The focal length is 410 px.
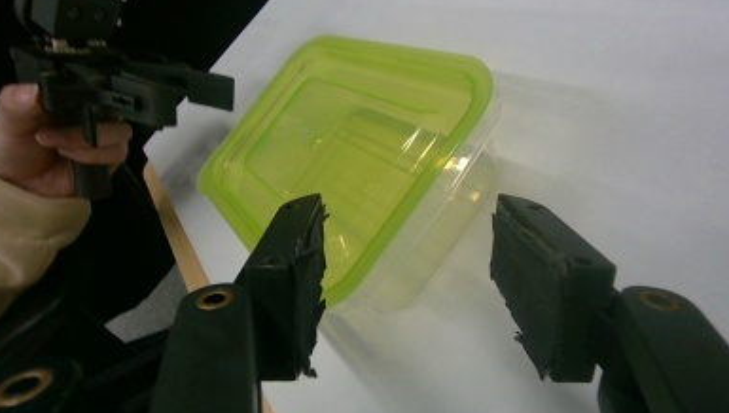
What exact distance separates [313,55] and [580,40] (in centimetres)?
13.8

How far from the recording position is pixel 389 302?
0.606ft

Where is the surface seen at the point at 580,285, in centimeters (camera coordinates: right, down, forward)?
(3.5, 1.3, 6.7)

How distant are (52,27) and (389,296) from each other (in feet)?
0.92

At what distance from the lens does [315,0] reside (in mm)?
390

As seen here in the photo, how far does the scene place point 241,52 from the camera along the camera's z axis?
438 millimetres

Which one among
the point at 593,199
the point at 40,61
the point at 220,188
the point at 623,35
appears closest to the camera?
the point at 593,199

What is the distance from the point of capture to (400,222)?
0.14 metres

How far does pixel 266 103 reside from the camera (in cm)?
23.7

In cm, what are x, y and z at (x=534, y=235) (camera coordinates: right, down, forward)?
(3.3, 0.6, 7.8)

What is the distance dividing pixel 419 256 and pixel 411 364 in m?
0.05

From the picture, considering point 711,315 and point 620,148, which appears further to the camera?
point 620,148

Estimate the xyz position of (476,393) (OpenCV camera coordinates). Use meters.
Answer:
(0.040, 0.066, 0.145)

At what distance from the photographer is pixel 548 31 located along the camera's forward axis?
203 millimetres

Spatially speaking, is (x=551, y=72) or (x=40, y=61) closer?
(x=551, y=72)

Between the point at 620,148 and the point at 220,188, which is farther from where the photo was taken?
the point at 220,188

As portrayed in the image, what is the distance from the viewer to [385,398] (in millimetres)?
165

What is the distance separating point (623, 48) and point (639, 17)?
16 mm

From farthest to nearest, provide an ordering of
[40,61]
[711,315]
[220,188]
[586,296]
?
[40,61]
[220,188]
[711,315]
[586,296]

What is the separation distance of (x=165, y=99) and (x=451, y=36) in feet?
0.56

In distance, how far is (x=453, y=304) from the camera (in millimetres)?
166

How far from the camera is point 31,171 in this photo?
0.31 meters

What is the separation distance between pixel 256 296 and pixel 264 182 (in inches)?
5.98
